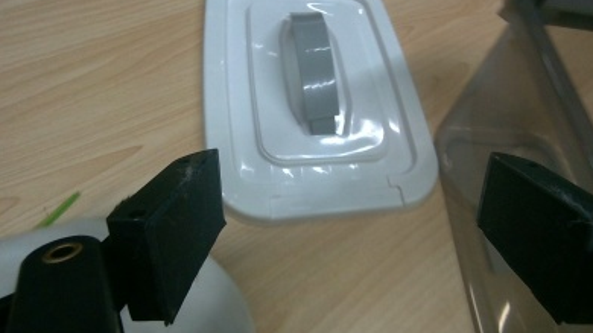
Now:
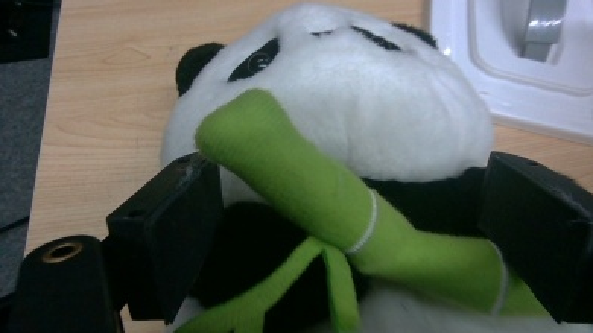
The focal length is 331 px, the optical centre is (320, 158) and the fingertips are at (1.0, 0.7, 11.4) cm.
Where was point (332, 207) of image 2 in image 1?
out of view
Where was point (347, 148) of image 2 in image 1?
out of view
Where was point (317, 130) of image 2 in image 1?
out of view
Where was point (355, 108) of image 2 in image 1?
out of view
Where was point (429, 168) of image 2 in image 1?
out of view
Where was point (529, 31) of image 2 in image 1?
[308, 107]
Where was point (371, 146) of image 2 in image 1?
out of view
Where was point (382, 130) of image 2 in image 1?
out of view
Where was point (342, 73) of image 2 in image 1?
out of view
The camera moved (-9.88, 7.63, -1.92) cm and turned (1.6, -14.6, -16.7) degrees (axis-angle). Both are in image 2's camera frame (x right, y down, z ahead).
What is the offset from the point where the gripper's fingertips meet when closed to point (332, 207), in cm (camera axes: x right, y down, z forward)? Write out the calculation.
Match in image 1: out of view, so can't triangulate
Depth ≈ 7.9 cm
Right of the camera = (x − centre x) × depth ÷ focal length = (332 − 320) × 7.9 ÷ 331 = 0.3 cm
Down from the camera = (y − centre y) × depth ÷ focal length = (207 − 158) × 7.9 ÷ 331 = 1.2 cm
Offset = (right, down, depth) − fingertips = (0.3, 1.2, 7.9) − (1.0, 0.7, 11.4) = (-0.7, 0.5, -3.5) cm
Between the fingers? maybe
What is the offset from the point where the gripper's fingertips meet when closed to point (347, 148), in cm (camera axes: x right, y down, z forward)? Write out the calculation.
Match in image 1: out of view, so can't triangulate
Depth ≈ 12.2 cm
Right of the camera = (x − centre x) × depth ÷ focal length = (347 − 320) × 12.2 ÷ 331 = 1.0 cm
Down from the camera = (y − centre y) × depth ÷ focal length = (148 − 158) × 12.2 ÷ 331 = -0.4 cm
Offset = (right, down, depth) − fingertips = (1.0, -0.4, 12.2) − (1.0, 0.7, 11.4) = (0.0, -1.1, 0.8) cm
Between the fingers? maybe
